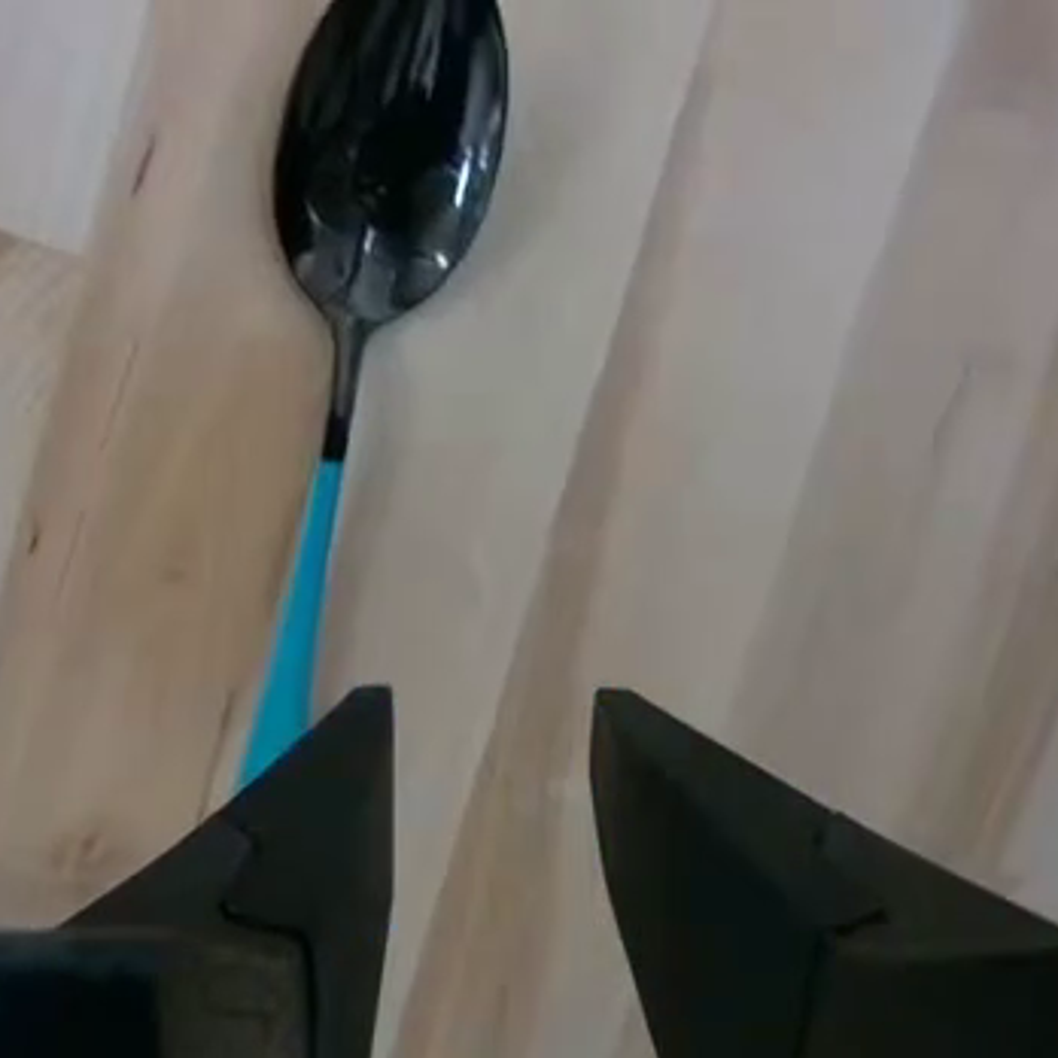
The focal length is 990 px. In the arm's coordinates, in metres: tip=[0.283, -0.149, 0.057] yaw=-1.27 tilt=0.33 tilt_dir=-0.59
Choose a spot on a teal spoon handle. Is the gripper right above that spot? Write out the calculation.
Teal spoon handle: at (281, 712)
Going straight down, the gripper lands at: (371, 615)
Error right in the picture ≈ -0.016 m
Error up in the picture ≈ -0.016 m
Picture right, in the arm's axes = (cos(yaw), sin(yaw)) = (cos(-1.27), sin(-1.27)) = (0.296, -0.955)
Picture up, in the arm's axes = (-sin(yaw), cos(yaw)) = (0.955, 0.296)
Move = error right × picture right + error up × picture up = -0.016 × (0.296, -0.955) + (-0.016) × (0.955, 0.296) = (-0.020, 0.011) m
Target = tip + move = (0.283, -0.149) + (-0.020, 0.011) = (0.263, -0.138) m
Length of the move = √((-0.020)² + 0.011²) = 0.023 m
Lined up (within 0.02 m)? 0.023 ≥ 0.02, so no
